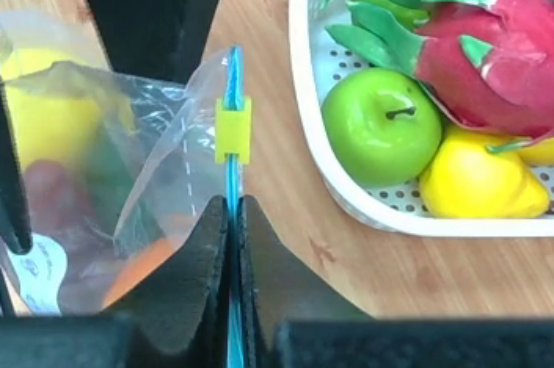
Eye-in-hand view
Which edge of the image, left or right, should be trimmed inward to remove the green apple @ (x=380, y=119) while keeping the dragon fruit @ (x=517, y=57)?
Left.

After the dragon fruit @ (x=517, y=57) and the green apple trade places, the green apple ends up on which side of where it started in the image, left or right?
Right.

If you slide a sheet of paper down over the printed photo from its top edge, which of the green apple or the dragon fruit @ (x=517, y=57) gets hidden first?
The dragon fruit.

